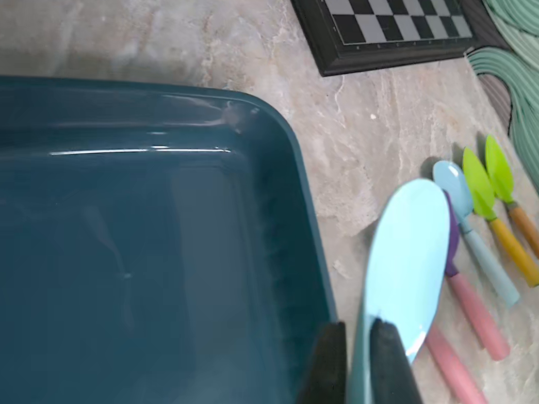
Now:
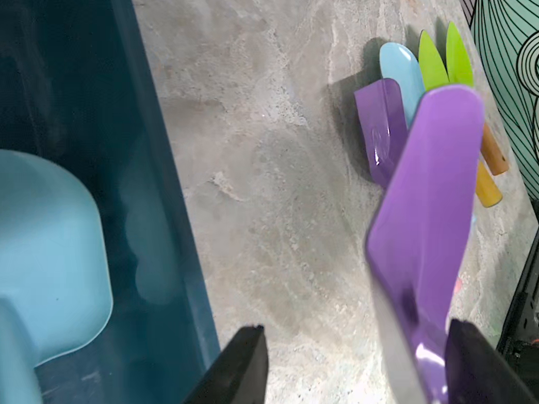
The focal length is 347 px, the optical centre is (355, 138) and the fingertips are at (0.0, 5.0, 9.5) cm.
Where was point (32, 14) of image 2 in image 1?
[251, 172]
